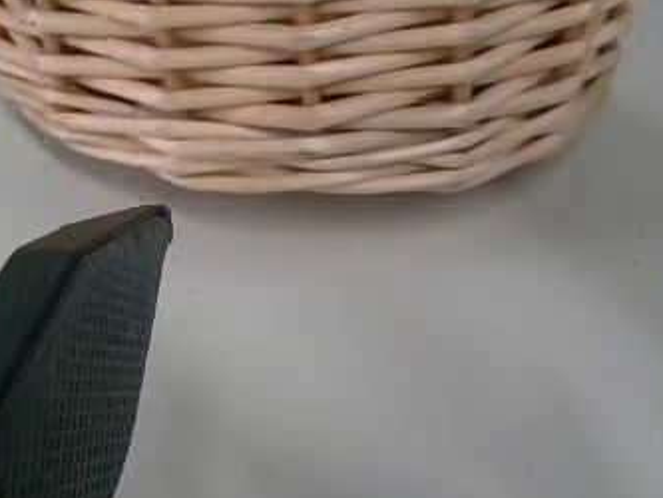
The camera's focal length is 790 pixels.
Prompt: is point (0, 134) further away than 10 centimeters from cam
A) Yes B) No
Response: A

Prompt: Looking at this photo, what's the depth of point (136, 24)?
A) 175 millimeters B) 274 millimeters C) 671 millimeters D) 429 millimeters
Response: A

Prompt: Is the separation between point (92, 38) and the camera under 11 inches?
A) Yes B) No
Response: A

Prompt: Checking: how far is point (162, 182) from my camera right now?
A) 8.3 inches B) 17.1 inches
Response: A

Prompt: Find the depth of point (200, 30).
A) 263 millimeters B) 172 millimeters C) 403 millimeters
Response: B

